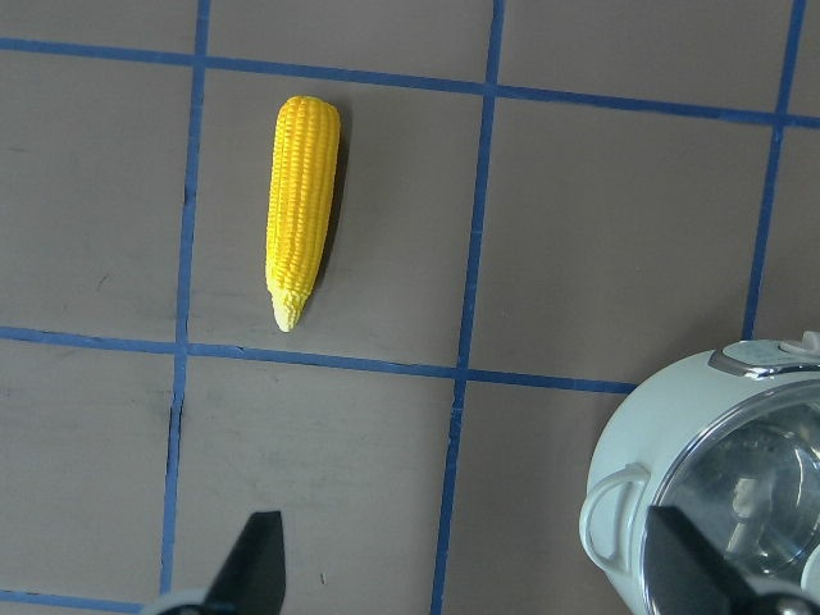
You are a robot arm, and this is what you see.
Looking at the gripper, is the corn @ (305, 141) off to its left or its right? left
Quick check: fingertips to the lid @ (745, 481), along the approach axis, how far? 307 millimeters
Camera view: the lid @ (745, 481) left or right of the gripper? right
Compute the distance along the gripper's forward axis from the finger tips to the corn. 309 millimeters
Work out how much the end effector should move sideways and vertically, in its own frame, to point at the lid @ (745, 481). right 255 millimeters / down 115 millimeters
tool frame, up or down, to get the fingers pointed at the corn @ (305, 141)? up
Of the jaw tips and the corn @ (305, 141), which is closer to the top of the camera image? the corn @ (305, 141)
